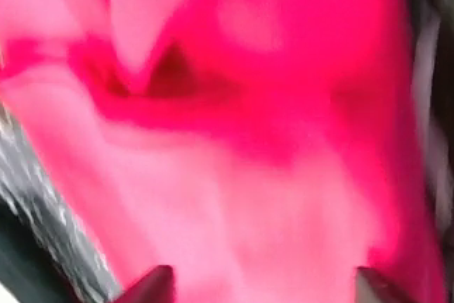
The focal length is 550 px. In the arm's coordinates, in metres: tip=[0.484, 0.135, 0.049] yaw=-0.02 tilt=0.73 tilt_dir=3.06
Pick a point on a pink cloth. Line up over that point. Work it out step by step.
Pink cloth: at (198, 27)
Where the gripper would land: (308, 231)
Gap right in the picture ~ -0.034 m
Gap up in the picture ~ 0.053 m
Picture right, in the arm's axes = (cos(yaw), sin(yaw)) = (cos(-0.02), sin(-0.02)) = (1.000, -0.020)
Picture up, in the arm's axes = (-sin(yaw), cos(yaw)) = (0.020, 1.000)
Move = gap right * picture right + gap up * picture up = -0.034 * (1.000, -0.020) + 0.053 * (0.020, 1.000) = (-0.033, 0.054) m
New position = tip + move = (0.484, 0.135) + (-0.033, 0.054) = (0.451, 0.189) m
Distance to move = sqrt((-0.033)**2 + 0.054**2) = 0.063 m
Lined up before moving (within 0.02 m)? 0.063 >= 0.02, so no
